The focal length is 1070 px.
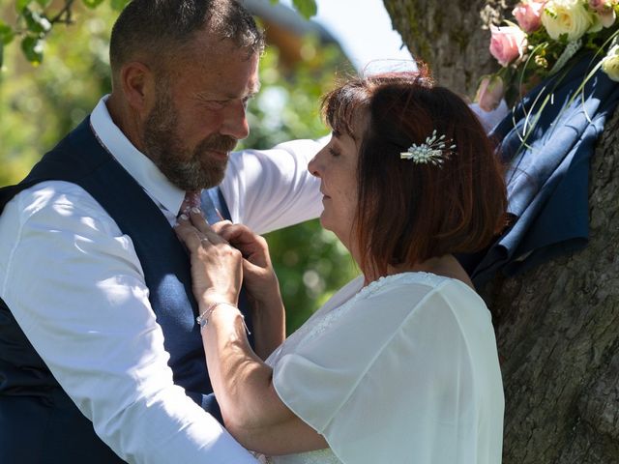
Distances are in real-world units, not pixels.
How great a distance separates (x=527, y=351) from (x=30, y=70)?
48.7 ft

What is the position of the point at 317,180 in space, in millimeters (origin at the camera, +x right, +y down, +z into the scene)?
(28, -178, 3666)

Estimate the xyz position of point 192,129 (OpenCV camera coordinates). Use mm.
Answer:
(-335, -296, 3064)

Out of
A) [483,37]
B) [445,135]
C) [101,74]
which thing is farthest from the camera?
[101,74]

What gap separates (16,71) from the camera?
59.9 feet

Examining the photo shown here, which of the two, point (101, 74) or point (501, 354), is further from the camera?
point (101, 74)

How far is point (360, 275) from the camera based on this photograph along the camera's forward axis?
304 centimetres

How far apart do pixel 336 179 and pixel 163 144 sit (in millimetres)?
580

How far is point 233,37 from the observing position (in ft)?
9.88

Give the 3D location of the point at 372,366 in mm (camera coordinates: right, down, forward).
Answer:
(145, 309, 2439)

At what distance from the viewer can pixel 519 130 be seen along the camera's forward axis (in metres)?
3.10

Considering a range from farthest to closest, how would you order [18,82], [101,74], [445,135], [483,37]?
[18,82] > [101,74] > [483,37] > [445,135]

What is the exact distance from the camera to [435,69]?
12.5 ft

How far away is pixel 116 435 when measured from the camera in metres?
2.55

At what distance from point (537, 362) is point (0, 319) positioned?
143 centimetres

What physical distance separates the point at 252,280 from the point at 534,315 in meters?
0.80

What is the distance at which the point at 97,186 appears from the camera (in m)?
2.85

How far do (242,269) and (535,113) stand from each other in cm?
96

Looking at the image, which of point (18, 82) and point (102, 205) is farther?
point (18, 82)

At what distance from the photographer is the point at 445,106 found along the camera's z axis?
2672 millimetres

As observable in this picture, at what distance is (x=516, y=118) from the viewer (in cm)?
316

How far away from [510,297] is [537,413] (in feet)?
1.08

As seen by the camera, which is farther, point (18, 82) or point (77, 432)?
point (18, 82)
